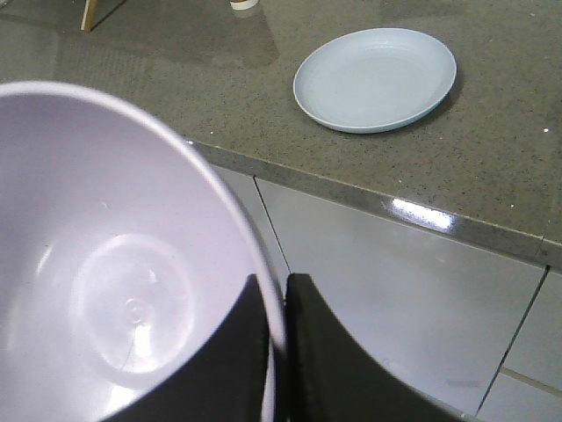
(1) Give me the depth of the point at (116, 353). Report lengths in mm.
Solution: 162 mm
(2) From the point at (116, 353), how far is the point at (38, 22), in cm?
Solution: 118.6 cm
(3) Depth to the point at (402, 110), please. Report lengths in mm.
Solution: 596 mm
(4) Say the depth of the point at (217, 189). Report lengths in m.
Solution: 0.116 m
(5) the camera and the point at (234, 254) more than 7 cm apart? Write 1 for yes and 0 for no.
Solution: 1
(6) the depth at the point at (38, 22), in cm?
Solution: 109.6 cm
